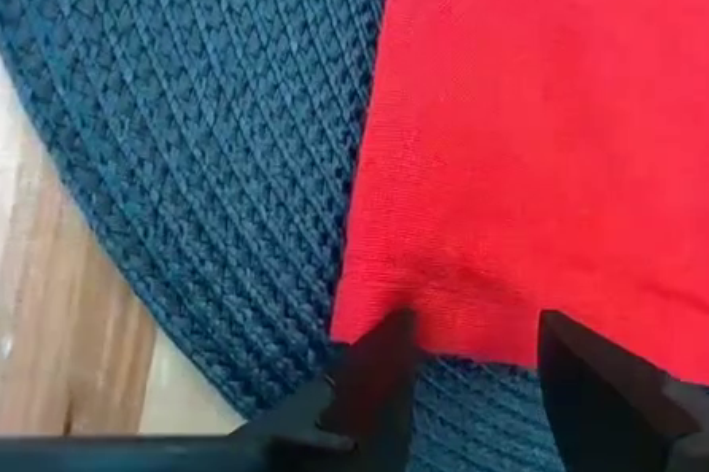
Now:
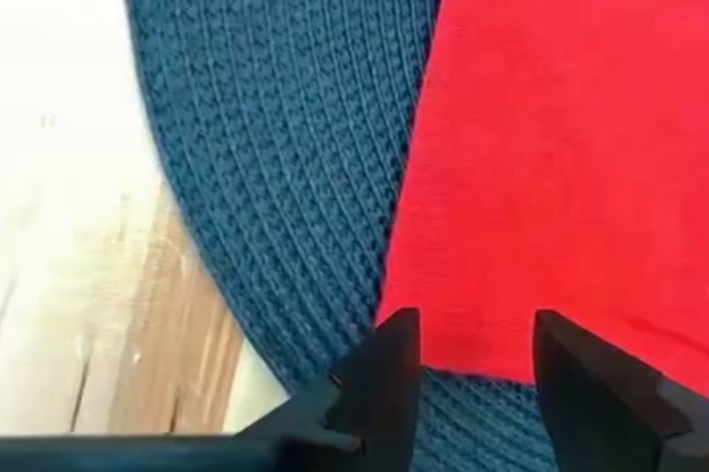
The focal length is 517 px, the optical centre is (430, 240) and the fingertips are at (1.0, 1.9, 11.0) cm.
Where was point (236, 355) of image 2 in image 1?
[150, 347]
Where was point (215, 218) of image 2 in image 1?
[108, 174]
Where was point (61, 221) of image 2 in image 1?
out of view
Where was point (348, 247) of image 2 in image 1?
[297, 207]
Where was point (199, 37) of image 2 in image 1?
out of view
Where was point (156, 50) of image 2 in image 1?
out of view
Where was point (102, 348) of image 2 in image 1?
out of view
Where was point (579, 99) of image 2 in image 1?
[583, 20]
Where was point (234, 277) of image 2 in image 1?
[141, 253]
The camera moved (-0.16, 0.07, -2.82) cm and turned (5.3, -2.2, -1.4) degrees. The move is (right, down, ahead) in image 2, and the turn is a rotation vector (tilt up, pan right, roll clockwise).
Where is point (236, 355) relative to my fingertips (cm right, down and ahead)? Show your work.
In image 1: (150, 347)
Lens distortion: small
Corrected for the turn = (150, 347) rotated by (-5.3, 2.2, 1.4) degrees = (166, 389)
Parallax in x = 166 - 236 = -70 px
Pixels from centre = 166 - 430 = -264 px
Depth = (focal length * move right - pixels from centre * move ahead) / parallax = (517 * (-0.16) - (-264) * (-2.82)) / (-70) = (-82.72 - 744.48) / (-70) = -827.2 / (-70) = 11.8 cm
Right of the camera = (x - centre x) * depth / focal length = (236 - 430) * 11.8 / 517 = -4.4 cm
Down from the camera = (y - centre y) * depth / focal length = (355 - 240) * 11.8 / 517 = 2.6 cm
Offset = (right, down, depth) - fingertips = (-4.4, 2.6, 11.8) - (1.0, 1.9, 11.0) = (-5.4, 0.7, 0.8) cm
Would closing now pinch that exact spot? no
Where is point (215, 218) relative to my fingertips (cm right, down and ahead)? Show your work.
In image 1: (108, 174)
Lens distortion: small
Corrected for the turn = (108, 174) rotated by (-5.3, 2.2, 1.4) degrees = (138, 216)
Parallax in x = 138 - 215 = -77 px
Pixels from centre = 138 - 430 = -292 px
Depth = (focal length * move right - pixels from centre * move ahead) / parallax = (517 * (-0.16) - (-292) * (-2.82)) / (-77) = (-82.72 - 823.44) / (-77) = -906.16 / (-77) = 11.8 cm
Right of the camera = (x - centre x) * depth / focal length = (215 - 430) * 11.8 / 517 = -4.9 cm
Down from the camera = (y - centre y) * depth / focal length = (218 - 240) * 11.8 / 517 = -0.5 cm
Offset = (right, down, depth) - fingertips = (-4.9, -0.5, 11.8) - (1.0, 1.9, 11.0) = (-5.9, -2.4, 0.8) cm
Would closing now pinch that exact spot? no
